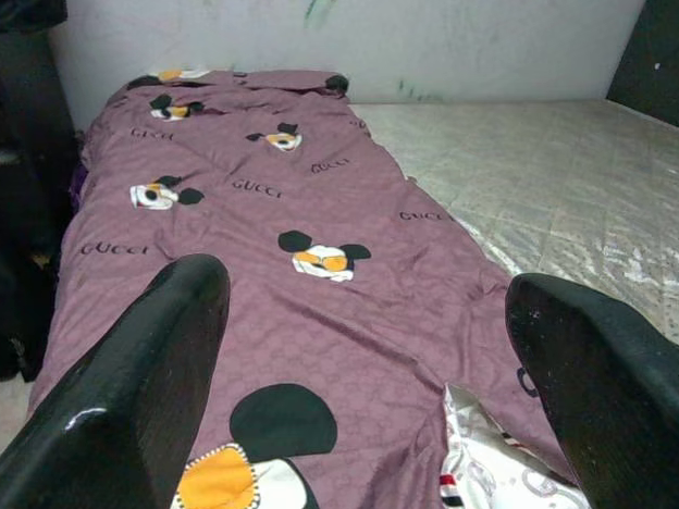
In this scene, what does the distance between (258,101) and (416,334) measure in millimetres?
855

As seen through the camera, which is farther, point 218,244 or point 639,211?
point 639,211

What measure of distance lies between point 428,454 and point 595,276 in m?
0.515

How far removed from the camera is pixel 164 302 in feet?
0.249

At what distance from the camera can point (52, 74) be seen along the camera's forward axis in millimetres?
1093

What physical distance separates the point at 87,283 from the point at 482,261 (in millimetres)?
586

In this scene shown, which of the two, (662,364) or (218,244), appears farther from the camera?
(218,244)

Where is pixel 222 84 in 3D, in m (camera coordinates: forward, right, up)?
(1.190, -0.315, 0.458)

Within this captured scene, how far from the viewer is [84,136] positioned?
1.225 m

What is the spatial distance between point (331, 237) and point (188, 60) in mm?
808

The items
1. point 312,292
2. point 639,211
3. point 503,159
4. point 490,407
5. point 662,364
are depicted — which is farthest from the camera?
point 503,159

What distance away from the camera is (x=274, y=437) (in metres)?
0.438

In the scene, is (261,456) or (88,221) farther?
(88,221)

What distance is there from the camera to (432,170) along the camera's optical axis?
3.393ft

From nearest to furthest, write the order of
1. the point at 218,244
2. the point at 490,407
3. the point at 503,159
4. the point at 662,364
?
1. the point at 662,364
2. the point at 490,407
3. the point at 218,244
4. the point at 503,159

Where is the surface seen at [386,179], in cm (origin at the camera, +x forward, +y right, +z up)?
(90.3, 9.6, 15.2)

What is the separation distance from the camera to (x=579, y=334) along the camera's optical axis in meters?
0.075

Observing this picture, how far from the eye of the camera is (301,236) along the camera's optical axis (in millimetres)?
727

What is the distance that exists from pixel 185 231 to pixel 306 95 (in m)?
0.670

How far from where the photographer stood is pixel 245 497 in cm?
38.6

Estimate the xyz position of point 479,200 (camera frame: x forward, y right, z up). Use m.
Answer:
(0.926, 0.292, 0.113)

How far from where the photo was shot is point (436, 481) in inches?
14.07

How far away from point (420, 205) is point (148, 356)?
2.624 ft
